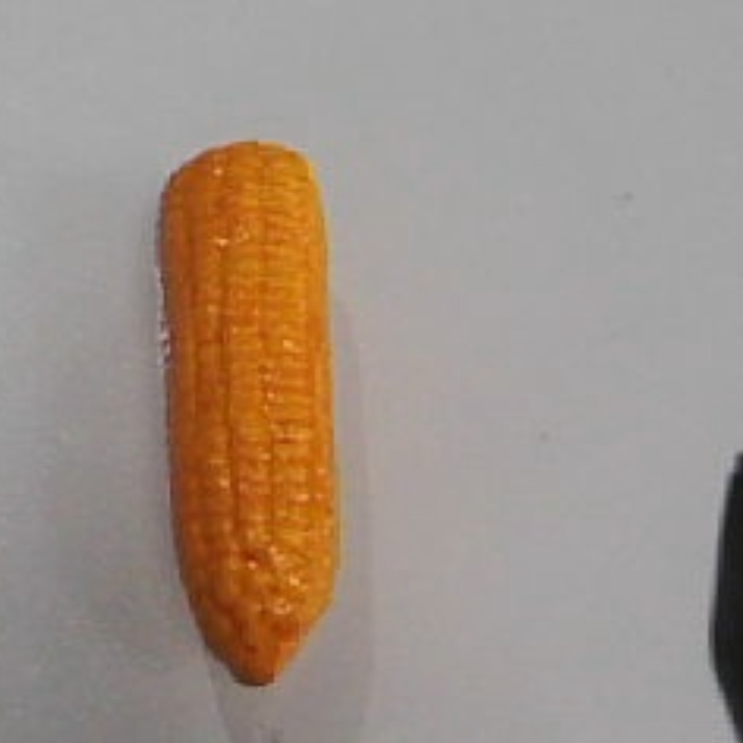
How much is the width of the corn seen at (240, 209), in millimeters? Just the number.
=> 38
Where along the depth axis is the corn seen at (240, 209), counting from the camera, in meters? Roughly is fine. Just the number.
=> 0.39
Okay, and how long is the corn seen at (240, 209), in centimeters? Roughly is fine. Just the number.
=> 13
